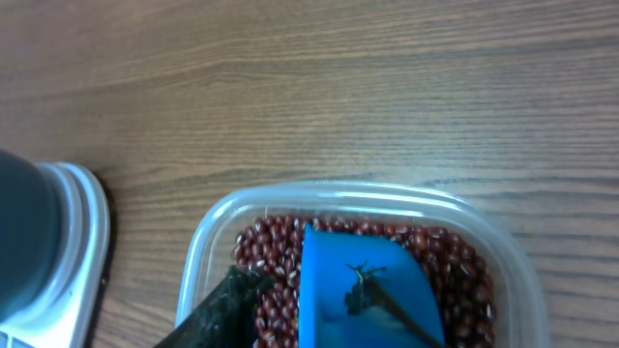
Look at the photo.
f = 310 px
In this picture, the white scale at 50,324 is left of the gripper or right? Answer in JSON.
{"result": "left"}
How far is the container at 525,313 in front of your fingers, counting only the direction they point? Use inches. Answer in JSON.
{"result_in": 1.9}
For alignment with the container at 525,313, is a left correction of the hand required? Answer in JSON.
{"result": false}
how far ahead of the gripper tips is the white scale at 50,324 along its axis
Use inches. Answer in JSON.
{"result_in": 4.5}
